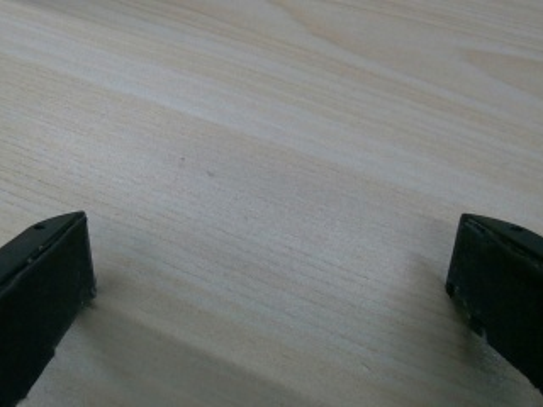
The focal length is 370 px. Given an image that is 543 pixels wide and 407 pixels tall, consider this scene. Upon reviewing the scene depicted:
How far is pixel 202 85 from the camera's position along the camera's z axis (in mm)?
131

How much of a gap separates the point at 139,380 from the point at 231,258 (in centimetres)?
3.9

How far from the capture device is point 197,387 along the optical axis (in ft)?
0.291

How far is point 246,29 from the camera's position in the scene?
0.145 metres

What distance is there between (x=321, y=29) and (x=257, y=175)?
0.234ft

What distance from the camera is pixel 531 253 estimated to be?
7.2cm

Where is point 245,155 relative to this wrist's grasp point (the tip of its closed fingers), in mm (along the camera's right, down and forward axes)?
(-7, -24, 7)

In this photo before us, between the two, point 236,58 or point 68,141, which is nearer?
point 68,141

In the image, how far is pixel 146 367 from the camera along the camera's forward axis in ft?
0.293

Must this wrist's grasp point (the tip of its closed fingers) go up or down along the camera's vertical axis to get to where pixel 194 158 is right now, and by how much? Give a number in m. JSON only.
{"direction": "up", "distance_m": 0.023}

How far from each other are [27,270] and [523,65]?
17.1 centimetres

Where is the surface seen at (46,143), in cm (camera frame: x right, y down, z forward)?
(-7.5, -2.0, 11.6)

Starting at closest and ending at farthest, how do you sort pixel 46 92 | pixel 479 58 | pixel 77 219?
pixel 77 219 → pixel 46 92 → pixel 479 58

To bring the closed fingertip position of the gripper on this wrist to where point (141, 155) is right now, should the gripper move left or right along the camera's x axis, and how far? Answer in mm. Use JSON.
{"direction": "left", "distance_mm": 40}

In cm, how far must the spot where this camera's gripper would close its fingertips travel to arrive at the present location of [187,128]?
4.4

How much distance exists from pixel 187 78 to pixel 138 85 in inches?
0.71

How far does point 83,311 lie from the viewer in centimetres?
9.3

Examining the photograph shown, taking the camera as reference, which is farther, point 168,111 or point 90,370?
point 168,111

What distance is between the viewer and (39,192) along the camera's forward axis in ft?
0.355

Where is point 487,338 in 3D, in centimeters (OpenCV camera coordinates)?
(4.4, 2.8, 8.0)

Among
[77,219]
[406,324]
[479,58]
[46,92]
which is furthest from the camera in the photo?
[479,58]

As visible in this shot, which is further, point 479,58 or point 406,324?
point 479,58

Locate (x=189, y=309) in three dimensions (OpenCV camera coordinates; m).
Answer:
(-0.022, 0.028, 0.096)

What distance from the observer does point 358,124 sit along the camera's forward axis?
12.8 centimetres

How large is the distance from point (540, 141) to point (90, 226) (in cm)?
14.6

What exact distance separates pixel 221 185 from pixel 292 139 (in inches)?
1.13

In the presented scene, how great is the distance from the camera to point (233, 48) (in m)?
0.140
